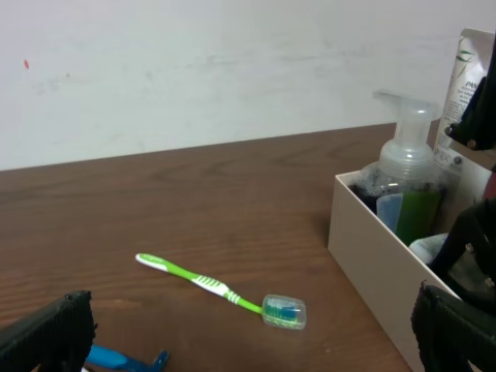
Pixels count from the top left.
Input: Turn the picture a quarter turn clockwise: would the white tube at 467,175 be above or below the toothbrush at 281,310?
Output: Below.
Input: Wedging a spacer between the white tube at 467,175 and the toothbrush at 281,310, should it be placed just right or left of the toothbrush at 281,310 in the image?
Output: Right.
